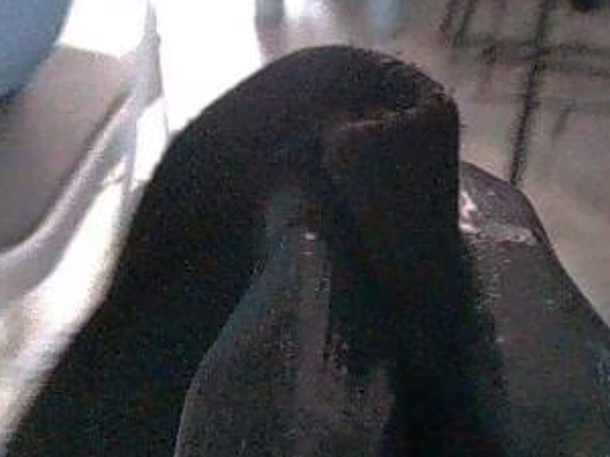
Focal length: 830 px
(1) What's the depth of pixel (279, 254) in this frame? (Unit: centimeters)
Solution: I'd say 7.2 cm.
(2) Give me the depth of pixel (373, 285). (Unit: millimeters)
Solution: 70 mm, roughly.
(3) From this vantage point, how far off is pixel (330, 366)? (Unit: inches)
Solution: The camera is 2.5 in from pixel (330, 366).
